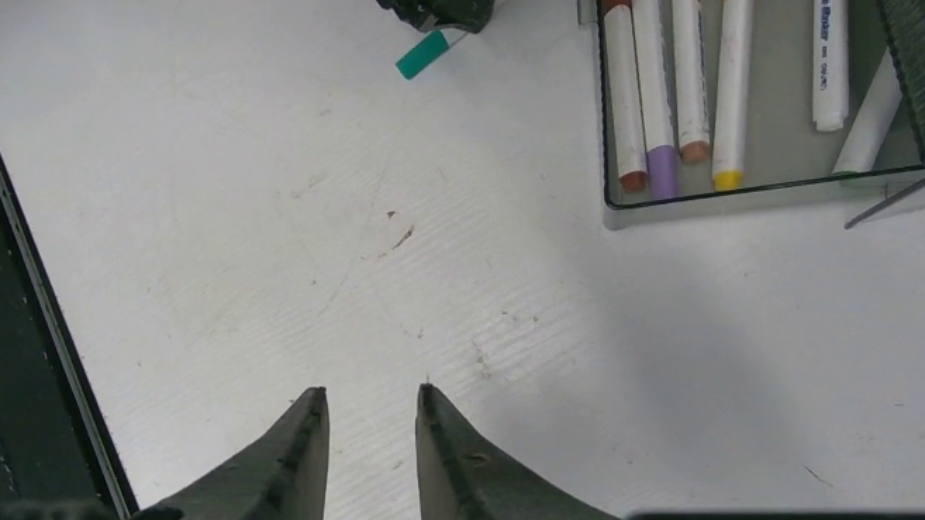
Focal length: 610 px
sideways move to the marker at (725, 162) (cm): right: 16.4
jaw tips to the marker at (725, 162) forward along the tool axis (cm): 15.8
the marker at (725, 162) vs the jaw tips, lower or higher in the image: higher
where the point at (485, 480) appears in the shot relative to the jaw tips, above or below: below
